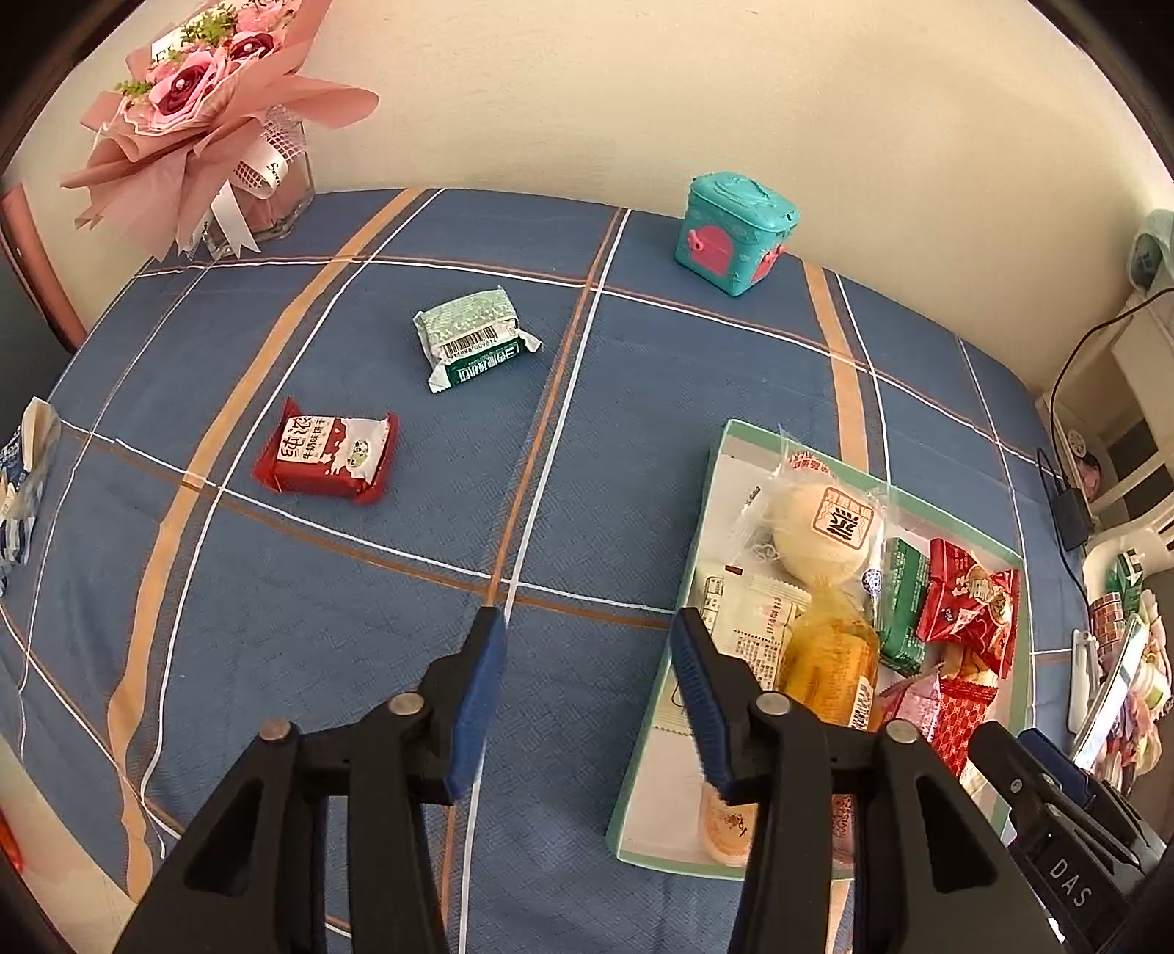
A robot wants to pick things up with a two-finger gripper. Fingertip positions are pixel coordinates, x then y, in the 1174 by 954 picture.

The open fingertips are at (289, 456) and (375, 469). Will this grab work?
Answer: No

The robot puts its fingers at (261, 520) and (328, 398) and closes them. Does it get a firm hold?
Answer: Yes

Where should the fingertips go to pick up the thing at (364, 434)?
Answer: [[316, 530], [330, 404]]

